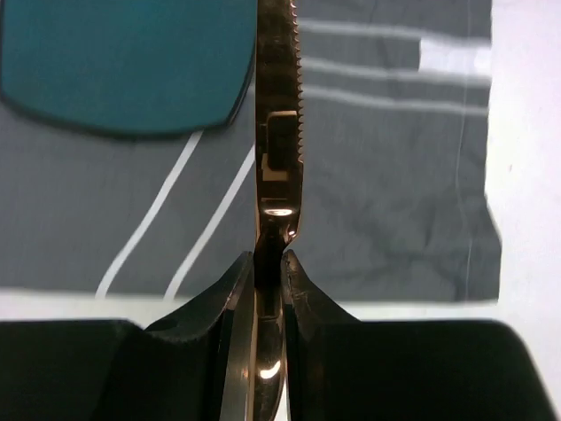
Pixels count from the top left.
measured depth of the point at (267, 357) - 14.6 centimeters
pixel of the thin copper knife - (277, 130)
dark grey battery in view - No
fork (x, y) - Can't see any fork
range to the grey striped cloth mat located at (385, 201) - 25.3 centimeters
